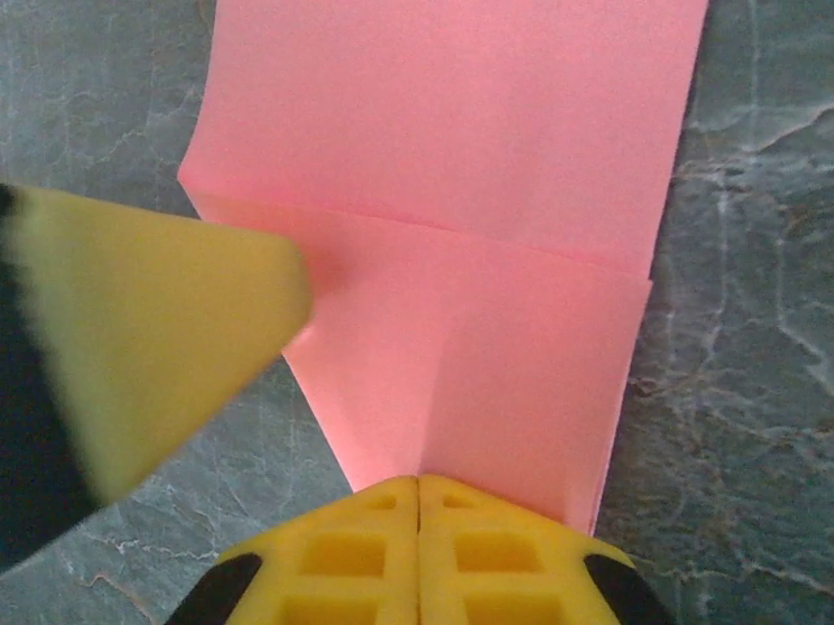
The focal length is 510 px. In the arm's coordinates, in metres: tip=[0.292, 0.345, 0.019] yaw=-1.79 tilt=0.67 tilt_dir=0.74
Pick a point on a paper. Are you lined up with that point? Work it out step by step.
Paper: pixel (471, 149)
Going straight down, the gripper lands at: (425, 498)
Gap right in the picture ~ 0.010 m
Gap up in the picture ~ 0.062 m
Picture right, in the arm's axes = (cos(yaw), sin(yaw)) = (cos(-1.79), sin(-1.79)) = (-0.217, -0.976)
Picture up, in the arm's axes = (-sin(yaw), cos(yaw)) = (0.976, -0.217)
Move = gap right * picture right + gap up * picture up = 0.010 * (-0.217, -0.976) + 0.062 * (0.976, -0.217) = (0.058, -0.023) m
Goal = tip + move = (0.292, 0.345) + (0.058, -0.023) = (0.350, 0.322) m
Distance to move = sqrt(0.058**2 + (-0.023)**2) = 0.062 m
Lined up (within 0.02 m)? 0.062 >= 0.02, so no
